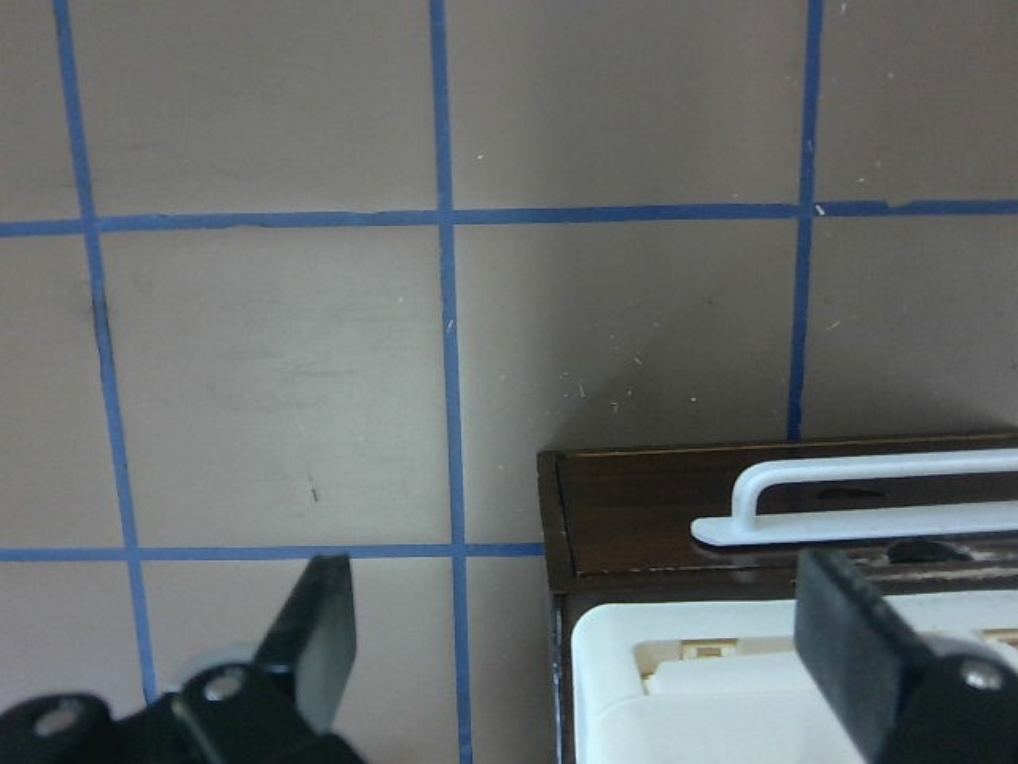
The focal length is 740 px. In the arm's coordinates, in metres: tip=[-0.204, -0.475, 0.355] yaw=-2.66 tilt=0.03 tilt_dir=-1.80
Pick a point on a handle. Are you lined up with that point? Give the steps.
Handle: at (891, 467)
Where the gripper would land: (541, 340)
Offset right in the image ≈ 0.169 m
Offset up in the image ≈ -0.046 m
Image right, in the arm's axes = (cos(yaw), sin(yaw)) = (cos(-2.66), sin(-2.66)) = (-0.886, -0.463)
Image up, in the arm's axes = (-sin(yaw), cos(yaw)) = (0.463, -0.886)
Move = offset right * image right + offset up * image up = 0.169 * (-0.886, -0.463) + (-0.046) * (0.463, -0.886) = (-0.171, -0.037) m
Goal = tip + move = (-0.204, -0.475) + (-0.171, -0.037) = (-0.375, -0.512) m
Distance to move = sqrt((-0.171)^2 + (-0.037)^2) = 0.175 m
Lined up (within 0.02 m)? 0.175 >= 0.02, so no
